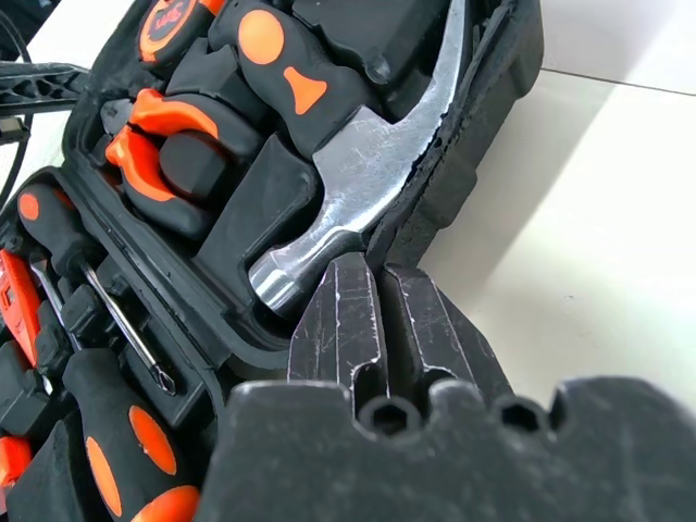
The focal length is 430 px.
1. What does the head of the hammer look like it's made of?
Shiny silver metal
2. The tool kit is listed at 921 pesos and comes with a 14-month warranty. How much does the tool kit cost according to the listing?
921 pesos
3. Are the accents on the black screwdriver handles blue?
Orange
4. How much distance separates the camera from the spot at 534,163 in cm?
13.0 cm
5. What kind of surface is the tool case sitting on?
It is on a smooth, pale, off-white surface with a thin dark seam.
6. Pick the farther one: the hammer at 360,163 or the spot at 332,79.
The spot at 332,79
